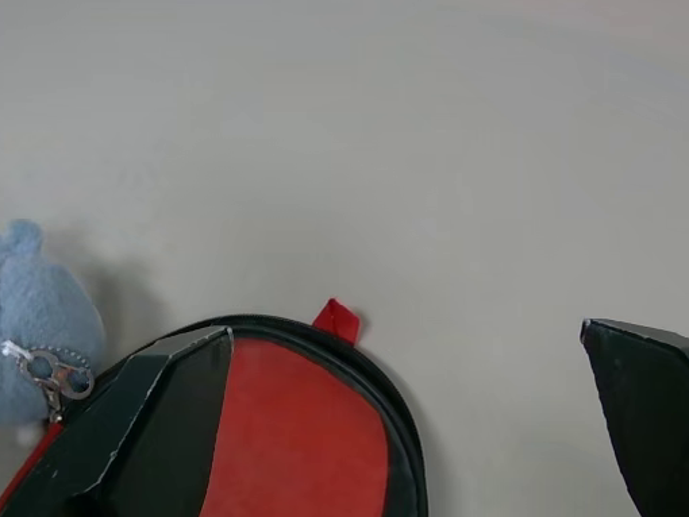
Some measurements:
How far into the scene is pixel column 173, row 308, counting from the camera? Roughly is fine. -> Roughly 29 cm.
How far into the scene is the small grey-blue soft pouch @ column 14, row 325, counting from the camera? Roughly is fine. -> Roughly 23 cm.
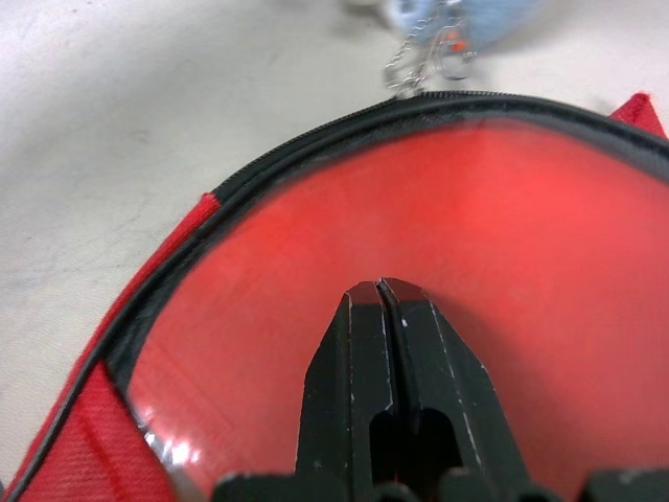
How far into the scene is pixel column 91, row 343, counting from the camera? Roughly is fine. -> Roughly 10 cm.
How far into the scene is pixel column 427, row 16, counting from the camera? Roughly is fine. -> Roughly 14 cm.
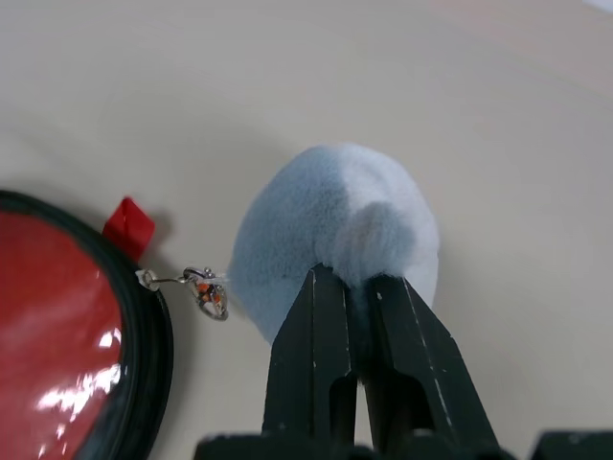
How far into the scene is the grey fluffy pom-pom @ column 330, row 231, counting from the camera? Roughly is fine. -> Roughly 9 cm.
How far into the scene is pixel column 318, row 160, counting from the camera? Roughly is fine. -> Roughly 11 cm.
